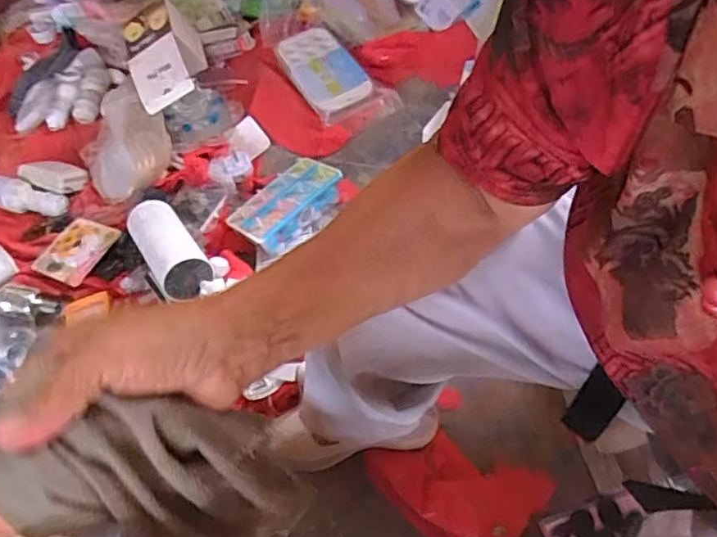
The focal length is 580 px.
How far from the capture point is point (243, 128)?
1119 mm

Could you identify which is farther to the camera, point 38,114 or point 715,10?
point 38,114

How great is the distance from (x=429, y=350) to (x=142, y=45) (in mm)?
955

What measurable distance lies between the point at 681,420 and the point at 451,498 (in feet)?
1.615

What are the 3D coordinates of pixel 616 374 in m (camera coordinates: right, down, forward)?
(0.141, 0.058, 0.319)

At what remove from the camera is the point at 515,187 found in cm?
34.7

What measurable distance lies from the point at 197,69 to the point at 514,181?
0.993m

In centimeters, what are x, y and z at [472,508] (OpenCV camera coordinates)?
(14.2, 30.0, 71.8)

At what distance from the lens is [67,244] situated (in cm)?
95.7

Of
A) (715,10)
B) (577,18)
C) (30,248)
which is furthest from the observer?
(30,248)

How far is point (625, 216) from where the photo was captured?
10.62 inches

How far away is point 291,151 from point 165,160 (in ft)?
0.768

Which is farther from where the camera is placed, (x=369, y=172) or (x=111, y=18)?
(x=111, y=18)

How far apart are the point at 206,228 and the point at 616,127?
83.9cm

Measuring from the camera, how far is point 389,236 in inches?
13.47

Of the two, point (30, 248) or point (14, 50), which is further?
point (14, 50)

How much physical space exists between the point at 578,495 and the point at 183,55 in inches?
39.80

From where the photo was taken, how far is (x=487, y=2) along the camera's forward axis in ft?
3.963

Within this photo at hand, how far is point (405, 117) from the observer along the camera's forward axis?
114.7cm

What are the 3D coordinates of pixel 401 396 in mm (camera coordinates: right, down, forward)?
(36, 107, 481)

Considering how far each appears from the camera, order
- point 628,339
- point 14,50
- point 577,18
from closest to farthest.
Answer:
point 577,18 < point 628,339 < point 14,50

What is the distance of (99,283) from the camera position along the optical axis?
0.952 m

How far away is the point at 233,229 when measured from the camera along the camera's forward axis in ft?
3.181
